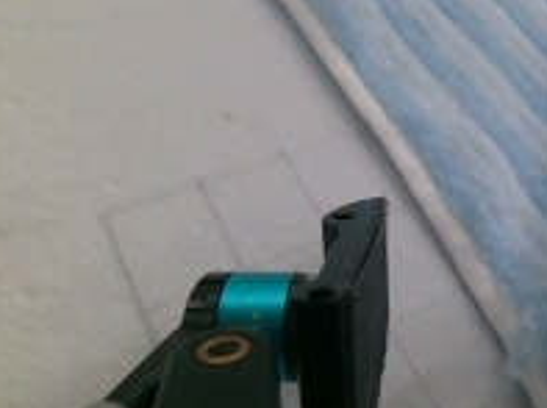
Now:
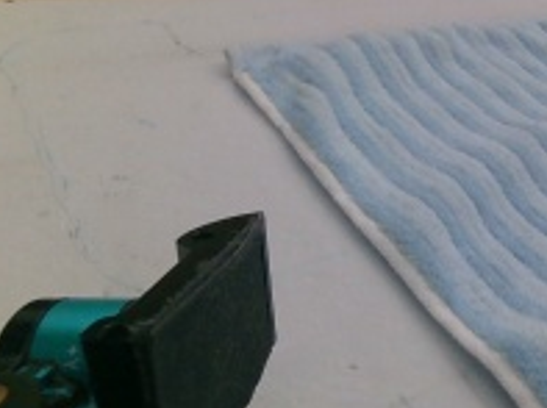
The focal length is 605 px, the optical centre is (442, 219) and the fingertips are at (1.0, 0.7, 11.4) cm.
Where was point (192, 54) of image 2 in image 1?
out of view
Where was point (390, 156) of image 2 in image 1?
out of view
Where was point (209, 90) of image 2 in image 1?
out of view
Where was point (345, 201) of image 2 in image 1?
out of view
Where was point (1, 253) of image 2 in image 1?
out of view
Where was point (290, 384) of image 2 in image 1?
[146, 126]
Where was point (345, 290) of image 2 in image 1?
[229, 32]
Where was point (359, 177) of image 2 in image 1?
out of view
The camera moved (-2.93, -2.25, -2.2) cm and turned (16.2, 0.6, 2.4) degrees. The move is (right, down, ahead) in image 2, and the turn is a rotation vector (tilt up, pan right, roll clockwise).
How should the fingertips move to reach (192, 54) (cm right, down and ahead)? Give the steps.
In image 1: out of view, so can't triangulate
Depth by eye ~ 27.7 cm
Right of the camera = (x - centre x) * depth / focal length = (192 - 442) * 27.7 / 605 = -11.4 cm
Down from the camera = (y - centre y) * depth / focal length = (54 - 219) * 27.7 / 605 = -7.6 cm
From the fingertips = (right, down, depth) - fingertips = (-11.4, -7.6, 27.7) - (1.0, 0.7, 11.4) = (-12.4, -8.3, 16.3) cm
Would the fingertips close on that exact spot? no
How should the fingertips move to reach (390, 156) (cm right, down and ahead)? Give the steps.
In image 1: out of view, so can't triangulate
Depth by eye ~ 24.9 cm
Right of the camera = (x - centre x) * depth / focal length = (390 - 442) * 24.9 / 605 = -2.1 cm
Down from the camera = (y - centre y) * depth / focal length = (156 - 219) * 24.9 / 605 = -2.6 cm
From the fingertips = (right, down, depth) - fingertips = (-2.1, -2.6, 24.9) - (1.0, 0.7, 11.4) = (-3.1, -3.3, 13.5) cm
Would the fingertips close on that exact spot? no
